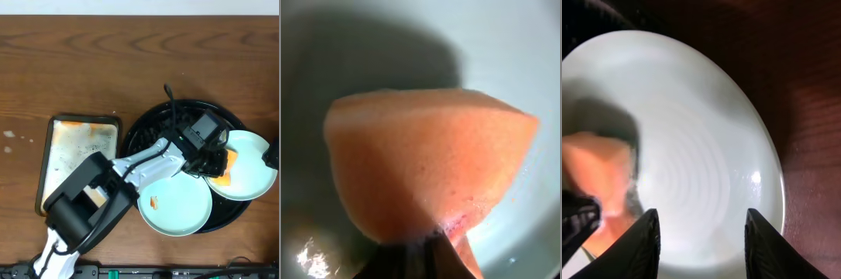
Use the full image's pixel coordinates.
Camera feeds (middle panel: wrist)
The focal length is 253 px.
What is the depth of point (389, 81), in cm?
8.7
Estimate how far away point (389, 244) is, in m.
0.07
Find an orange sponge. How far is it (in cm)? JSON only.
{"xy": [428, 162], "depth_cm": 7.2}
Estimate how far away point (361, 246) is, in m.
0.10
